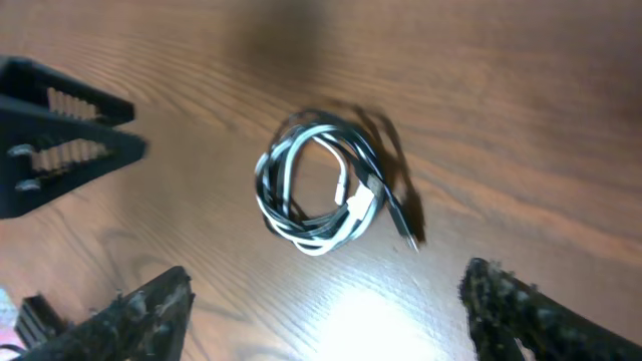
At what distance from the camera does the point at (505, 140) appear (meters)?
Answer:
0.242 m.
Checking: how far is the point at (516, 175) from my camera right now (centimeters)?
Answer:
23.6 cm.
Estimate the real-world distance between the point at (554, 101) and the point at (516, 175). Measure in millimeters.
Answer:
58 mm.
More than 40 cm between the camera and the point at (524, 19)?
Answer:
No.
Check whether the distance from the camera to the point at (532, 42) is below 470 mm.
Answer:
Yes.
